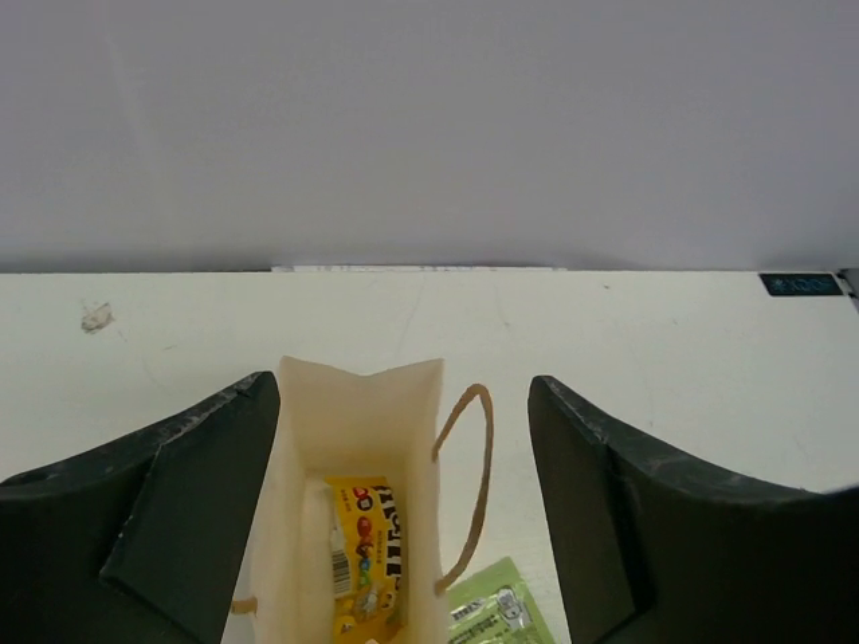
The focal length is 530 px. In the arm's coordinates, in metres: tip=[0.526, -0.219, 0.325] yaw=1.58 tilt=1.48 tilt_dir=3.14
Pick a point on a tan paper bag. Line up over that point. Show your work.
Tan paper bag: pixel (290, 553)
Going straight down, the gripper lands at: (340, 565)
Offset right in the picture ≈ -0.037 m
Offset up in the picture ≈ 0.007 m
Picture right, in the arm's axes = (cos(yaw), sin(yaw)) = (cos(1.58), sin(1.58)) = (-0.009, 1.000)
Picture up, in the arm's axes = (-sin(yaw), cos(yaw)) = (-1.000, -0.009)
Move = offset right × picture right + offset up × picture up = -0.037 × (-0.009, 1.000) + 0.007 × (-1.000, -0.009) = (-0.007, -0.037) m
New position = tip + move = (0.526, -0.219) + (-0.007, -0.037) = (0.519, -0.256) m
Length of the move = √((-0.007)² + (-0.037)²) = 0.038 m
Already lined up (within 0.02 m)? 0.038 ≥ 0.02, so no
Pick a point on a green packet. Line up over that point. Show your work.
Green packet: pixel (493, 609)
Going straight down, the gripper lands at: (340, 565)
Offset right in the picture ≈ 0.117 m
Offset up in the picture ≈ -0.026 m
Picture right, in the arm's axes = (cos(yaw), sin(yaw)) = (cos(1.58), sin(1.58)) = (-0.009, 1.000)
Picture up, in the arm's axes = (-sin(yaw), cos(yaw)) = (-1.000, -0.009)
Move = offset right × picture right + offset up × picture up = 0.117 × (-0.009, 1.000) + (-0.026) × (-1.000, -0.009) = (0.025, 0.117) m
New position = tip + move = (0.526, -0.219) + (0.025, 0.117) = (0.551, -0.102) m
Length of the move = √(0.025² + 0.117²) = 0.120 m
Already lined up (within 0.02 m)? 0.120 ≥ 0.02, so no
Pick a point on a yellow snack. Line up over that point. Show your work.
Yellow snack: pixel (365, 533)
Going straight down, the gripper lands at: (340, 565)
Offset right in the picture ≈ 0.016 m
Offset up in the picture ≈ 0.021 m
Picture right, in the arm's axes = (cos(yaw), sin(yaw)) = (cos(1.58), sin(1.58)) = (-0.009, 1.000)
Picture up, in the arm's axes = (-sin(yaw), cos(yaw)) = (-1.000, -0.009)
Move = offset right × picture right + offset up × picture up = 0.016 × (-0.009, 1.000) + 0.021 × (-1.000, -0.009) = (-0.021, 0.016) m
New position = tip + move = (0.526, -0.219) + (-0.021, 0.016) = (0.505, -0.203) m
Length of the move = √((-0.021)² + 0.016²) = 0.026 m
Already lined up (within 0.02 m)? 0.026 ≥ 0.02, so no
